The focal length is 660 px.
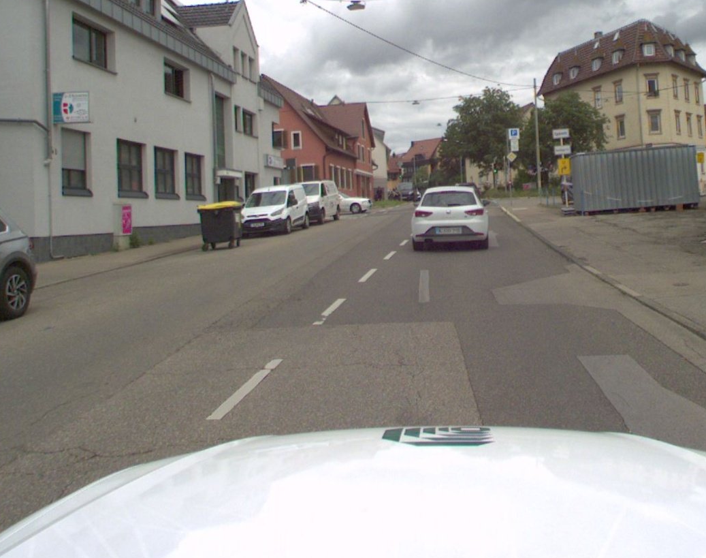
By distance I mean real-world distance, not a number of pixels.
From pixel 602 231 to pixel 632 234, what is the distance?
3.80 feet

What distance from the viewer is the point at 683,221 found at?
59.0 ft

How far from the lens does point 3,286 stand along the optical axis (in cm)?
944

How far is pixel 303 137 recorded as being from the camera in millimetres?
48829

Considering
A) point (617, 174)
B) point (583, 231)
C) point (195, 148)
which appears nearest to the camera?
point (583, 231)

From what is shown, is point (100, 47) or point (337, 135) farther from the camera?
point (337, 135)

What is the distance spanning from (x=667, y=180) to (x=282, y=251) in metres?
13.7

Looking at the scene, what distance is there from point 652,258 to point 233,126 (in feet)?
74.2

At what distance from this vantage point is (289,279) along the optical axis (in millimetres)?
11679

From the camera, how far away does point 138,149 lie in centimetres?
2267

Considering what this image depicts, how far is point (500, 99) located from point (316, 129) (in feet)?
73.4

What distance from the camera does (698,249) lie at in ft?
40.3

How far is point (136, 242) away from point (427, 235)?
11.1 metres

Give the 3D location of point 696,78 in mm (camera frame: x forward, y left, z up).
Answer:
(59652, -33978, 19248)

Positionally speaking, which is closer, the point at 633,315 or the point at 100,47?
the point at 633,315

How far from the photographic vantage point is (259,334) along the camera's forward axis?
7554mm

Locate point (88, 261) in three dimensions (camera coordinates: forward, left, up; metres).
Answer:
(18.11, 6.72, 0.56)

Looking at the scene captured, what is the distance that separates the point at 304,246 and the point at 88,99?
22.2ft

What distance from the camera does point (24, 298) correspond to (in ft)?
32.0

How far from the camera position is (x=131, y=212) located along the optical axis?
70.7 feet

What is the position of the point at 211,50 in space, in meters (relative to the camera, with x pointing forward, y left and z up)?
(29.89, 6.39, 10.33)

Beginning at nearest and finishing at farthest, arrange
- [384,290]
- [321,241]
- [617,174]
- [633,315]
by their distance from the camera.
[633,315] < [384,290] < [321,241] < [617,174]

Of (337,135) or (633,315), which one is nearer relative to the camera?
(633,315)
